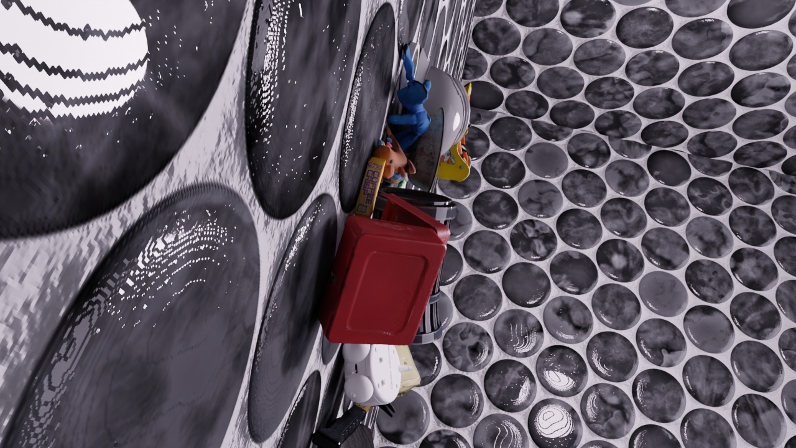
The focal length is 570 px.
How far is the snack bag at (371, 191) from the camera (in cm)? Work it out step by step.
Edge pixels: (378, 158), (362, 216)
Real size: about 8.7 cm
Size in the image = sqrt((378 - 362)^2 + (216 - 158)^2) = 60 px
Depth = focal length * real size / size in the image = 570 * 8.7 / 60 = 82.7 cm
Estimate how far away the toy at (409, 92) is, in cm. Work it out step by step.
Edge pixels: (408, 45), (403, 150)
Real size: about 16.9 cm
Size in the image = sqrt((408 - 403)^2 + (150 - 45)^2) = 105 px
Depth = focal length * real size / size in the image = 570 * 16.9 / 105 = 91.7 cm
